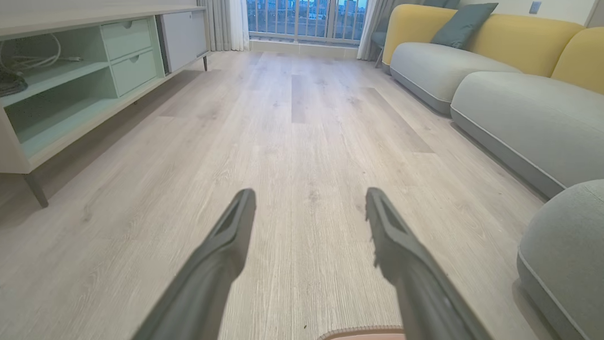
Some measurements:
Which one is deeper in the image, the pale green media cabinet seen at 56,81 or the balcony door seen at 303,1? Reply in plain English. I think the balcony door.
Which is closest to the camera between the spot at 306,156 and the seat seen at 603,250? Reply in plain English. Going with the seat seen at 603,250.
The spot at 563,59 — depth? Reply in plain English. Somewhere near 4.9 feet.
